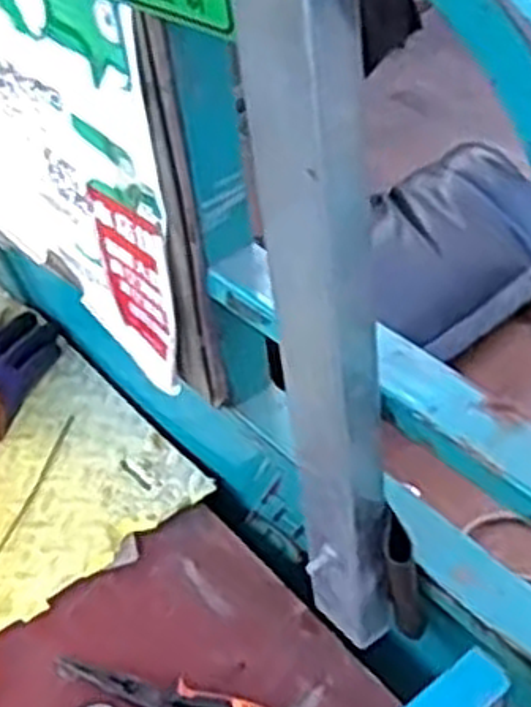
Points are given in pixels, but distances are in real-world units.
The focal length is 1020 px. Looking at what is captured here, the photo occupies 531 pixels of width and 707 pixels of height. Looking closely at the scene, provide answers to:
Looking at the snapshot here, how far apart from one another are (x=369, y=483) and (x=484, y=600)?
104 millimetres

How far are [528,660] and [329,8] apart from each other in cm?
39.4

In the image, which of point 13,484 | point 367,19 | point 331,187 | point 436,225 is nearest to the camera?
point 367,19

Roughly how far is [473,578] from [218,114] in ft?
1.050

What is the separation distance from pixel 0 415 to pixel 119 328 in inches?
9.16

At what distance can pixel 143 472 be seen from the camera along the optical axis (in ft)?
3.023

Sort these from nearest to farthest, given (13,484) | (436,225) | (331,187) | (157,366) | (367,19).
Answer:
1. (367,19)
2. (331,187)
3. (157,366)
4. (13,484)
5. (436,225)

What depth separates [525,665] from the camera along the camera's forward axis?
2.018 ft

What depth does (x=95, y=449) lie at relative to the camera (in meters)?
0.949

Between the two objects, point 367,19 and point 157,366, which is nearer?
point 367,19

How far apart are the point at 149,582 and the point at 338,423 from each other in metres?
0.350

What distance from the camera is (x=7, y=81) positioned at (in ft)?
2.370

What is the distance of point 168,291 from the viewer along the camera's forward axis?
27.52 inches

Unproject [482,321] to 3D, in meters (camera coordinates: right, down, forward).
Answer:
(0.233, -0.034, 1.125)

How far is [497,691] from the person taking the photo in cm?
56.2

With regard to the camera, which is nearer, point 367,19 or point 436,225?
point 367,19

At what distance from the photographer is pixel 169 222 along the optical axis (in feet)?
2.153

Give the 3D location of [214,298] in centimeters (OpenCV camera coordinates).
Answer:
(-3.5, -3.7, 68.3)

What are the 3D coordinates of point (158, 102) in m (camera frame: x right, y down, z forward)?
(-0.062, -0.146, 0.592)

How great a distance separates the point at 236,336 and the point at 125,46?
0.226 meters

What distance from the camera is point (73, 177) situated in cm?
73.3

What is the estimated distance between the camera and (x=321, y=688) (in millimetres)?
766

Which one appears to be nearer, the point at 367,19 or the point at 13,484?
the point at 367,19
